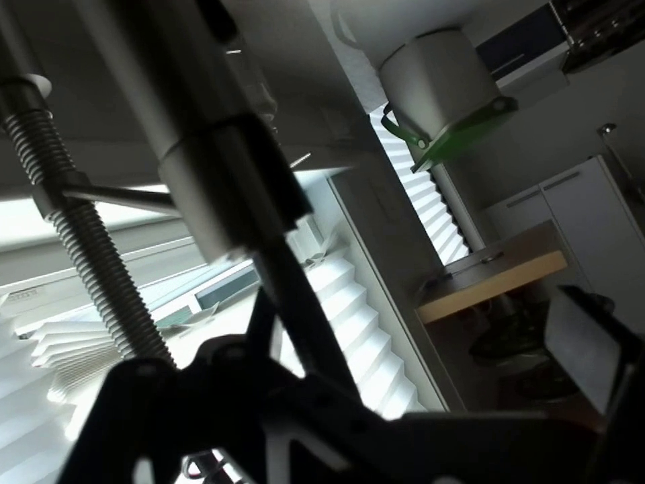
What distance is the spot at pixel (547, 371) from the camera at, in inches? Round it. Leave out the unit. 44
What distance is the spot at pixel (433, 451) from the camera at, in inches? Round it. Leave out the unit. 3
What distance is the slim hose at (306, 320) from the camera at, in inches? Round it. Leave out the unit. 6
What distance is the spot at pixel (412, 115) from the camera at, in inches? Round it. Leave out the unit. 38
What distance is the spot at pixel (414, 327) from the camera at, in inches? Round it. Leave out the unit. 39
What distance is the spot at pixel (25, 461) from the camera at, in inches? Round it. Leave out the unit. 14
